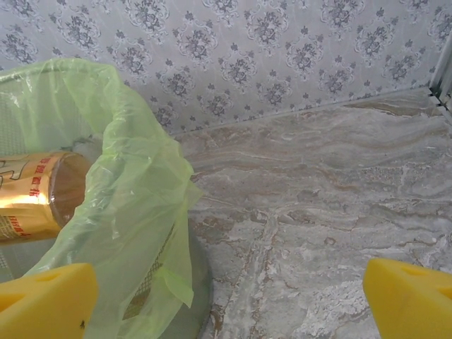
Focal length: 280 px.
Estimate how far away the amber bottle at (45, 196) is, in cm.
20.5
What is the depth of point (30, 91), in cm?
24.0
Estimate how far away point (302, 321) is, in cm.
31.9
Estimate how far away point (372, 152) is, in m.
0.440
